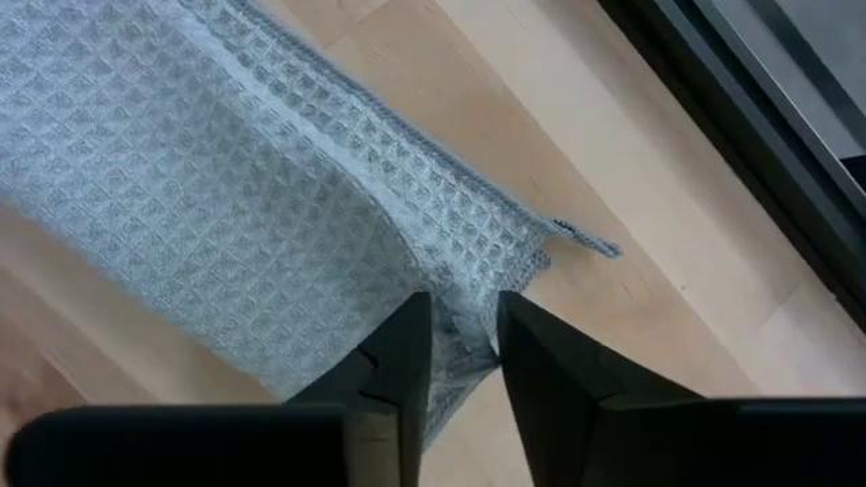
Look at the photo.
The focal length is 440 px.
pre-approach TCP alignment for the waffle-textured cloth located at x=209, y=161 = left by 0.08 m and up by 0.03 m
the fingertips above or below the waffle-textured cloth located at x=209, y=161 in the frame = below
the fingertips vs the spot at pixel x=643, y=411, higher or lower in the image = higher
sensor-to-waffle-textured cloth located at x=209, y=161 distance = 0.14 m
